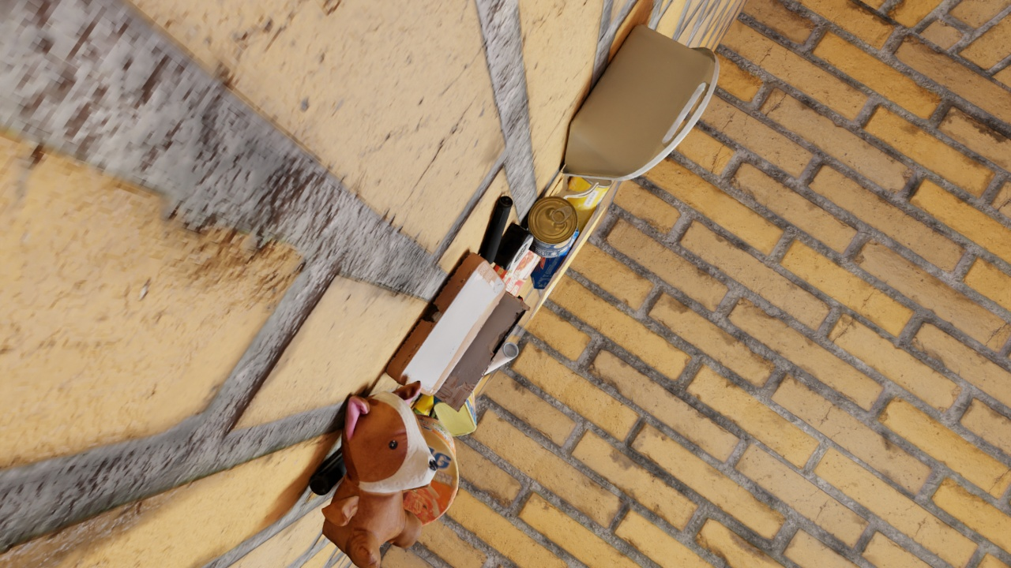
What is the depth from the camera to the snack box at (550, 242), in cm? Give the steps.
Opposite edges: (539, 199), (544, 289)
Physical span parallel to the image plane ≈ 15.9 cm
Span in pixels = sqrt((544 - 539)^2 + (289 - 199)^2) = 90 px
Focal length ≈ 720 px
Distance = focal length * physical span / span in pixels = 720 * 15.9 / 90 = 127.2 cm
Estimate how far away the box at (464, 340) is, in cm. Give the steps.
Opposite edges: (488, 261), (401, 384)
Physical span parallel to the image plane ≈ 19.8 cm
Span in pixels = sqrt((488 - 401)^2 + (384 - 261)^2) = 151 px
Distance = focal length * physical span / span in pixels = 720 * 19.8 / 151 = 94.4 cm
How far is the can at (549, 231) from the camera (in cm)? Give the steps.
Opposite edges: (551, 196), (551, 258)
Physical span parallel to the image plane ≈ 9.8 cm
Span in pixels = 258 - 196 = 62 px
Distance = focal length * physical span / span in pixels = 720 * 9.8 / 62 = 113.8 cm
